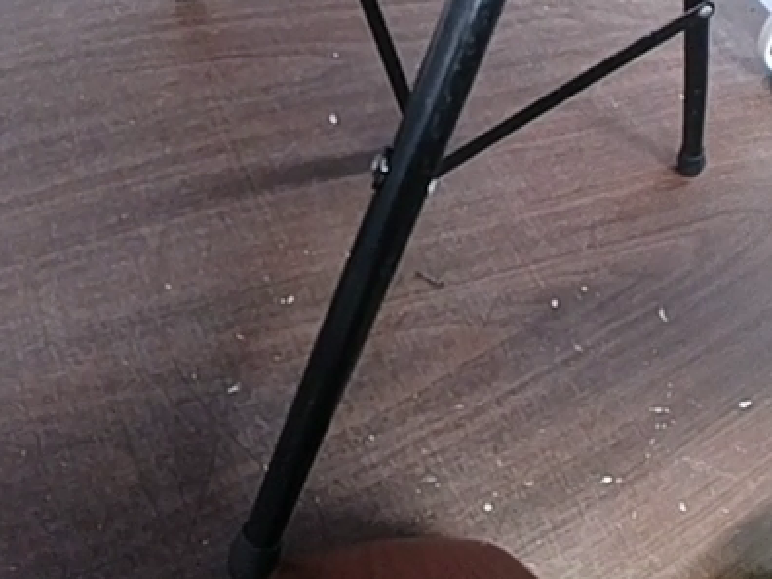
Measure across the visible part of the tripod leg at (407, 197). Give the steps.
Physical size ≈ 1.2 cm
Opposite edges: (378, 186), (423, 204)
Size in pixels = √((423 - 378)² + (204 - 186)²) = 48 px
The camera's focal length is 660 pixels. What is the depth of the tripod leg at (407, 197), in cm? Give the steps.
Depth = focal length × physical size / size in pixels = 660 × 1.2 / 48 = 16.5 cm
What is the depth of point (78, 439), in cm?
24.7
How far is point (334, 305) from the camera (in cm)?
17.8
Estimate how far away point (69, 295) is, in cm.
27.4
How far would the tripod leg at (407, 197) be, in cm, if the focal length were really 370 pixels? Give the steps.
Depth = focal length × physical size / size in pixels = 370 × 1.2 / 48 = 9.2 cm
